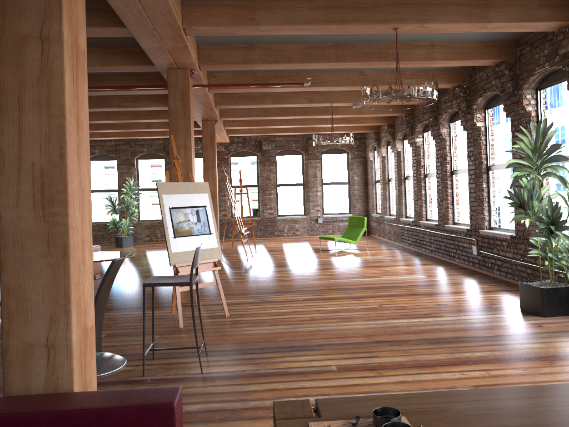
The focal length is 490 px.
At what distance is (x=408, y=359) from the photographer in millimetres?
4012

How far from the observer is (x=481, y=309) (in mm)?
5592

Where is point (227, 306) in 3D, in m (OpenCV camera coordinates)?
(-0.71, 1.45, 6.18)

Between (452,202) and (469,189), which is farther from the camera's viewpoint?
(452,202)

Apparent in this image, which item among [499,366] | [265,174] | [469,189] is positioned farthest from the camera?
[265,174]

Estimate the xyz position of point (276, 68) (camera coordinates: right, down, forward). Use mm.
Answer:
(-111, -1686, 6801)

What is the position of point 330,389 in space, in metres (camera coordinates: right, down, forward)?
(0.32, 1.39, 3.45)

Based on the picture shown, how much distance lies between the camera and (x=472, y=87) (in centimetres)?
814

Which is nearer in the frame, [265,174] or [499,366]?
[499,366]

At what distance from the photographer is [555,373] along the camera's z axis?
3606mm

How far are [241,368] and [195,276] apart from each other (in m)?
0.84

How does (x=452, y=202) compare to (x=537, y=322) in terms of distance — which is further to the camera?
(x=452, y=202)

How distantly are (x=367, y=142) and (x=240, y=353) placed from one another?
12096 millimetres

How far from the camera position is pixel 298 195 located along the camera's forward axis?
15992 millimetres

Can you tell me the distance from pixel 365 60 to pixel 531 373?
438cm

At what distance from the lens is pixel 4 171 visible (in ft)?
6.74

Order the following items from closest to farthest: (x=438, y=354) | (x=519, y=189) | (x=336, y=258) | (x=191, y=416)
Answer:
1. (x=191, y=416)
2. (x=438, y=354)
3. (x=519, y=189)
4. (x=336, y=258)

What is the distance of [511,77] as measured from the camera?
6.78 m

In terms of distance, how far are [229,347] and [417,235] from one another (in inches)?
301

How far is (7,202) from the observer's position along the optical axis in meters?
2.05

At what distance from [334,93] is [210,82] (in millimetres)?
2715

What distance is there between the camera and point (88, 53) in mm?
6395

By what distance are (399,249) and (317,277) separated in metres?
4.20
